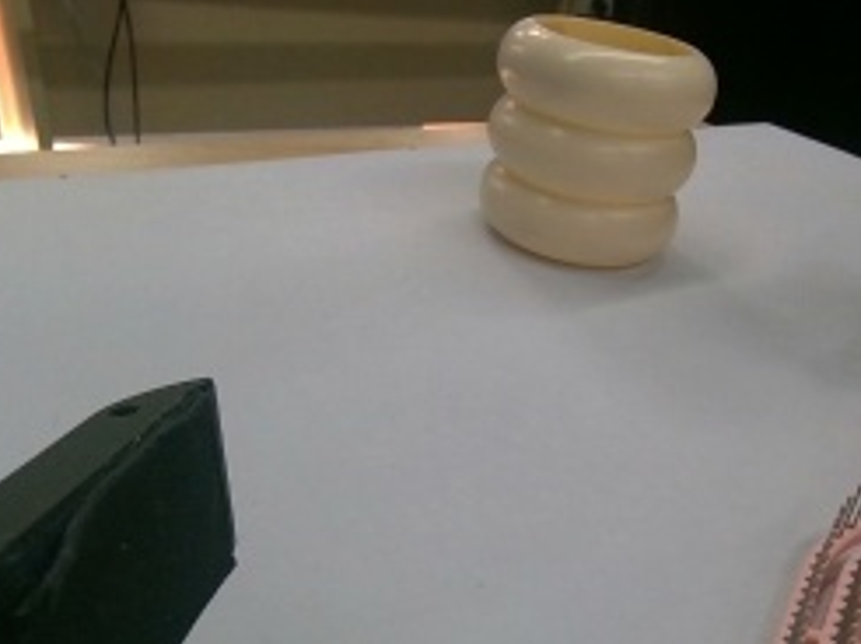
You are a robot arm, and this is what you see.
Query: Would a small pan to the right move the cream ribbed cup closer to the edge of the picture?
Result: no
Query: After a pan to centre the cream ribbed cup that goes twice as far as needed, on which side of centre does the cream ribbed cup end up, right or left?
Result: left
